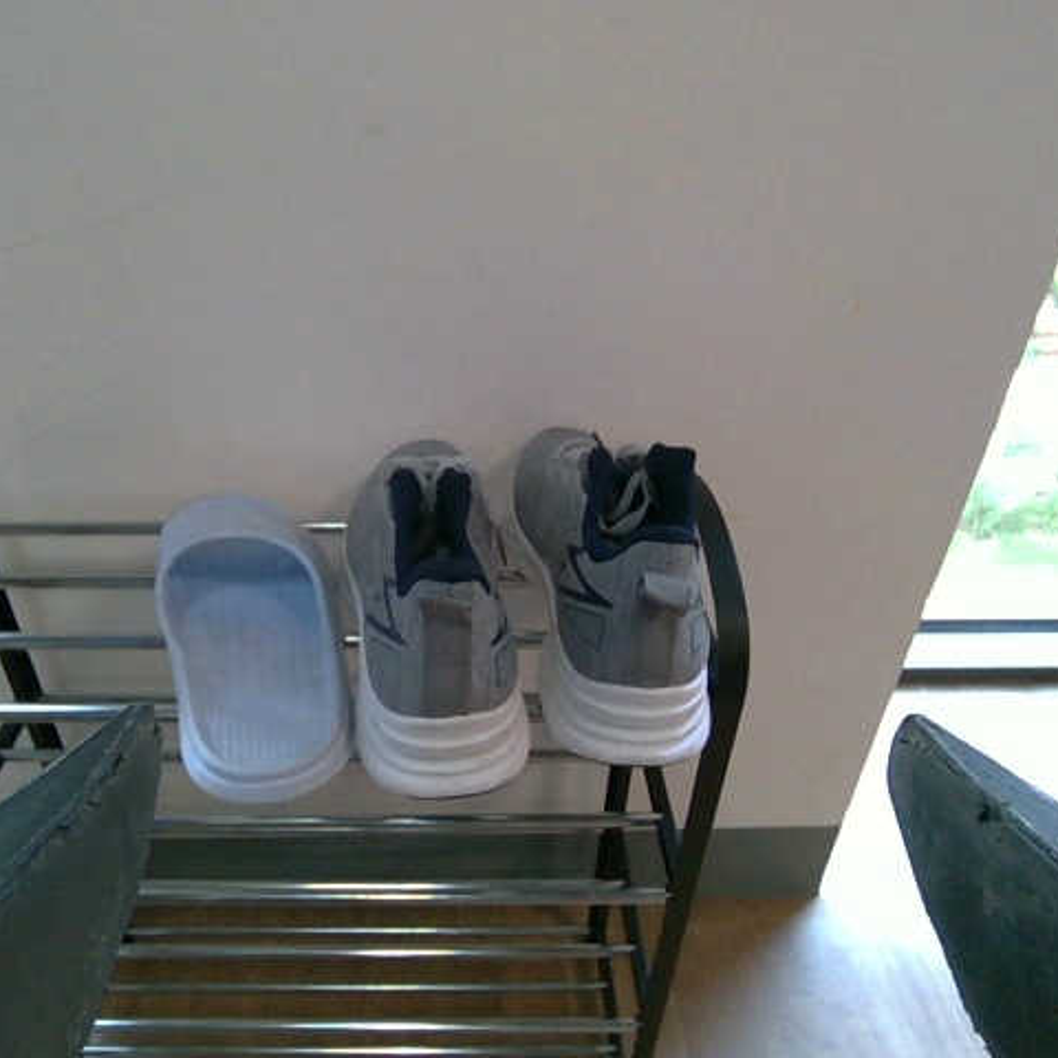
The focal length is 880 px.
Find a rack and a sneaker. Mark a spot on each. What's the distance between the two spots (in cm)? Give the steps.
Rack: pixel (470, 935), depth ≈ 90.9 cm
Sneaker: pixel (441, 717), depth ≈ 40.9 cm
Gap across the image ≈ 33.0 cm
Depth gap = 90.9 − 40.9 = 50.0 cm
Distance = √(gap across the image² + depth gap²) = √(33.0² + 50.0²) = 59.9 cm
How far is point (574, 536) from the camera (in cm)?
43.5
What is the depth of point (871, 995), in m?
0.86
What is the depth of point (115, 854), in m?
0.09
